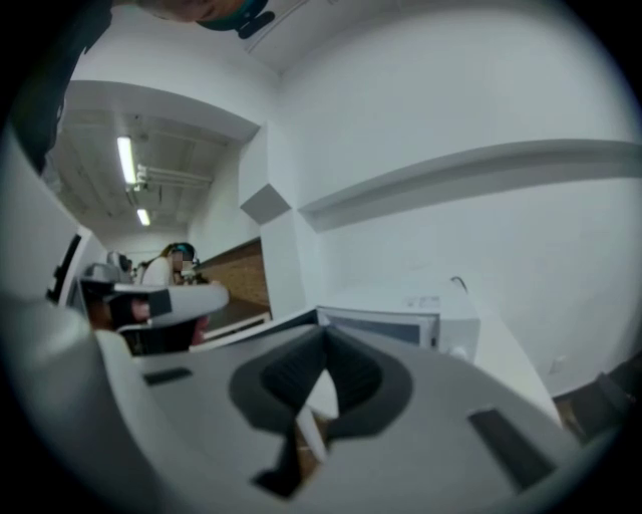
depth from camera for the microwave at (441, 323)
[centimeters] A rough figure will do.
Around 23 centimeters

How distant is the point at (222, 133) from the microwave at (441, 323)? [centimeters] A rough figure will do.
Around 154 centimeters

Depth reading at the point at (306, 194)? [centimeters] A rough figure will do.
Around 84 centimeters

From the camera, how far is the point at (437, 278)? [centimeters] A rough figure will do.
Around 60 centimeters

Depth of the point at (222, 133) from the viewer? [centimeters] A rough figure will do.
Around 82 centimeters

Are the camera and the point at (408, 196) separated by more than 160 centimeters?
No

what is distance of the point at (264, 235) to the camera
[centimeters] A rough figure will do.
Around 109 centimeters

